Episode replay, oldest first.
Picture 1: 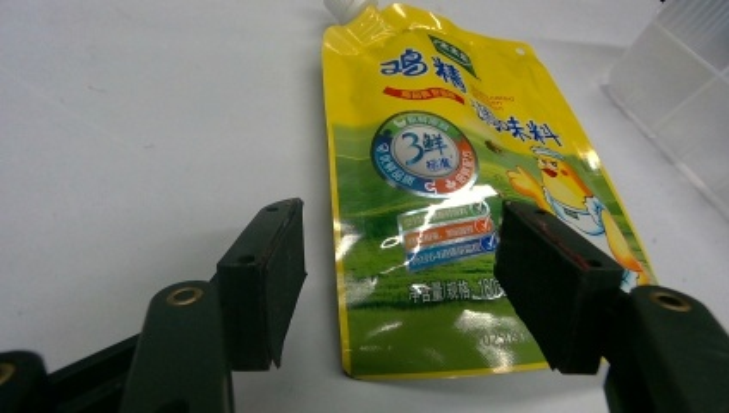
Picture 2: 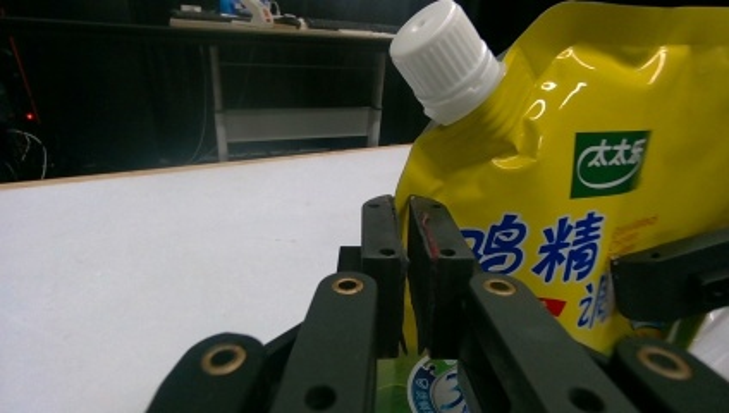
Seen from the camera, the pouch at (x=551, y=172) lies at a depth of 103 millimeters.
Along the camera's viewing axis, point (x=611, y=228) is 121 millimeters out.
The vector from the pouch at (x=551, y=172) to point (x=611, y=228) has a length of 38 millimeters.
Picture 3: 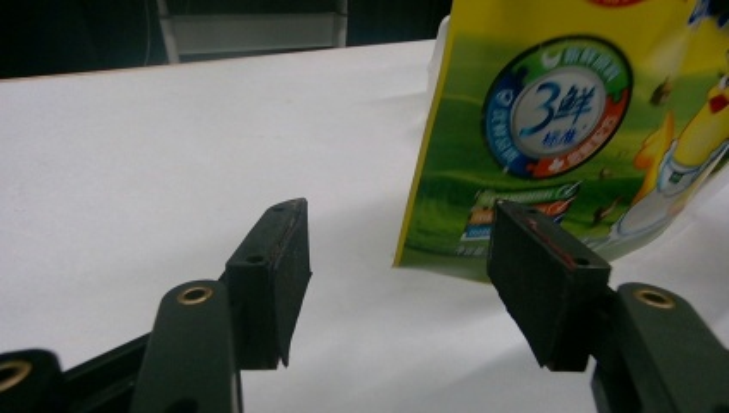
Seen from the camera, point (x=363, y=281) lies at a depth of 212 millimeters.
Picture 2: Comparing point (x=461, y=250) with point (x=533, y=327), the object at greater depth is point (x=461, y=250).
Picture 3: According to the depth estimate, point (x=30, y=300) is 181 millimeters from the camera.
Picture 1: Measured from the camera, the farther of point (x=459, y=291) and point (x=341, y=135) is point (x=341, y=135).
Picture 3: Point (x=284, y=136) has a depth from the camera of 320 millimeters.
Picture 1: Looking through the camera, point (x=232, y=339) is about 68 millimeters away.
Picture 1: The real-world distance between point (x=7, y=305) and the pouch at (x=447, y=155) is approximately 140 millimeters.
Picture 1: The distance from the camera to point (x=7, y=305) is 95 millimeters.
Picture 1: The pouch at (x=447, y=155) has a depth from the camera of 145 millimeters.
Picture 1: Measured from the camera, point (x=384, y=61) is 176 millimeters away.
